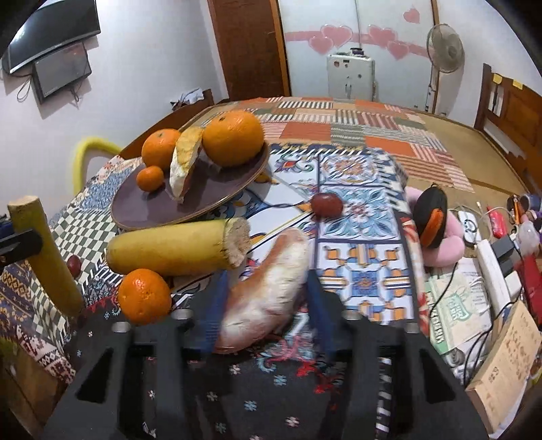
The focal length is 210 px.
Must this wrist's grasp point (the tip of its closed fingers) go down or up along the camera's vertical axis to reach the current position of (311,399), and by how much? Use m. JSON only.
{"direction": "down", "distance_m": 0.055}

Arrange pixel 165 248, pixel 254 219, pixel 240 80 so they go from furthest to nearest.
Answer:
1. pixel 240 80
2. pixel 254 219
3. pixel 165 248

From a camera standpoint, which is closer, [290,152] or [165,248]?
[165,248]

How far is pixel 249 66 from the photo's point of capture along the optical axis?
2.064 meters

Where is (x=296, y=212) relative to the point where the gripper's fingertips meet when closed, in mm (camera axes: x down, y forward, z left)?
(-47, 46, -26)

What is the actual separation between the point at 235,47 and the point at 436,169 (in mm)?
2629

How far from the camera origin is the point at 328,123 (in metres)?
0.743

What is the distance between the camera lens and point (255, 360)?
99 mm

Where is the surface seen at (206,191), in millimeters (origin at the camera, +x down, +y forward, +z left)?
(-33, 201, 58)

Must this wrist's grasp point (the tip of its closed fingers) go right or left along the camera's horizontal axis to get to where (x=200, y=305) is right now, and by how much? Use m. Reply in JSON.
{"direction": "left", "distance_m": 0.029}

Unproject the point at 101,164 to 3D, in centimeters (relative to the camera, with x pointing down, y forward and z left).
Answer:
(-40.4, 105.1, 109.7)

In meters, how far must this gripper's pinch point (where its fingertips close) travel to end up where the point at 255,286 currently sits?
0.025

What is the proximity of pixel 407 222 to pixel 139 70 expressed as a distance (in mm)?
1946

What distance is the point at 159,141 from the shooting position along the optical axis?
0.730 feet

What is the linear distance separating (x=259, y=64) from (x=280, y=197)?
266.6cm

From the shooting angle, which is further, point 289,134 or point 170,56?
point 170,56

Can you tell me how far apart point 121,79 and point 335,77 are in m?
1.627

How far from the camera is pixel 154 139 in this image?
224mm

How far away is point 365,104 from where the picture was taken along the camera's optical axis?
2.993 feet

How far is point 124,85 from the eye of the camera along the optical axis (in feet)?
3.418

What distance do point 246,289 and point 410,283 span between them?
0.107 metres

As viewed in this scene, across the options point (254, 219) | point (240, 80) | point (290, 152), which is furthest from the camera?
point (240, 80)

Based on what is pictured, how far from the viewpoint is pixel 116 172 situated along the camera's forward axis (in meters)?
0.337

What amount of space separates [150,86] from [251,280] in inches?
76.68

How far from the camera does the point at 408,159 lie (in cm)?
52.1

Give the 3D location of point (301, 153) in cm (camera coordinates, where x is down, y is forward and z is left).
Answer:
(-8.6, 24.3, -4.5)

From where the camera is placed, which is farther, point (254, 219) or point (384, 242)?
point (254, 219)
